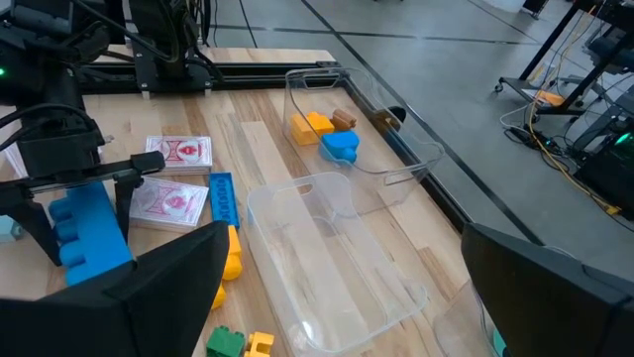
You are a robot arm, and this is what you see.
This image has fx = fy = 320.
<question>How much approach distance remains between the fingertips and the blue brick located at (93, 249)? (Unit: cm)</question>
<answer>19.3 cm</answer>
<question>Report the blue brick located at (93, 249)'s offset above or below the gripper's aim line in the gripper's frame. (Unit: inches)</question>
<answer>Down by 5.1 in</answer>
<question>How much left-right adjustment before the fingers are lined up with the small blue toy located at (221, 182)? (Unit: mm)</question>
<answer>Left by 147 mm</answer>
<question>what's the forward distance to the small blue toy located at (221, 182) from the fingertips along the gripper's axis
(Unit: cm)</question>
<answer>33.3 cm</answer>
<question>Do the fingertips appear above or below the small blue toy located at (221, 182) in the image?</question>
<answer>Below</answer>
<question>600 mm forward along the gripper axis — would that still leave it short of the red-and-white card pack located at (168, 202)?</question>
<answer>No</answer>
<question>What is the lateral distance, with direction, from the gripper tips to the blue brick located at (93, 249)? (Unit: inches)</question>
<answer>Left by 9.6 in</answer>
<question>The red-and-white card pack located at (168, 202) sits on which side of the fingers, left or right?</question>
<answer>Left</answer>
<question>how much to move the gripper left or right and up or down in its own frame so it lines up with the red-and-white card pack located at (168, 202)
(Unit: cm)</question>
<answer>Left by 20.0 cm / down by 11.6 cm</answer>
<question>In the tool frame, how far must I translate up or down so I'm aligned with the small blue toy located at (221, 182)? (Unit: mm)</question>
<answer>Down by 110 mm</answer>
